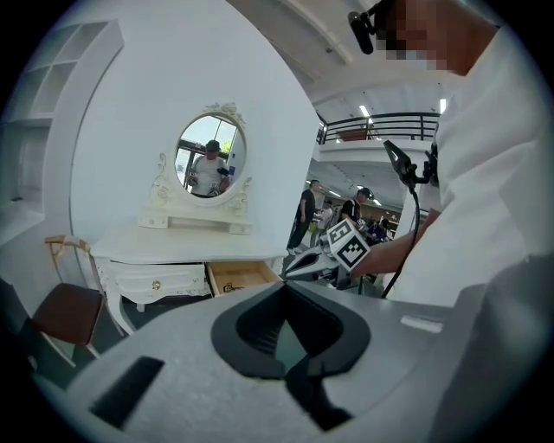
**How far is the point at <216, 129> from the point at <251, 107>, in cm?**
Approximately 29.6 cm.

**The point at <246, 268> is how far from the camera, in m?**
Approximately 0.744 m.

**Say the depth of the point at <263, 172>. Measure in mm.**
Approximately 1013 mm.

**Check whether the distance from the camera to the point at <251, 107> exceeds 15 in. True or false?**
True.

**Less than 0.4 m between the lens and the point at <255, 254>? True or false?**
False.

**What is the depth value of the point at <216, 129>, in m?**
Approximately 0.749 m.

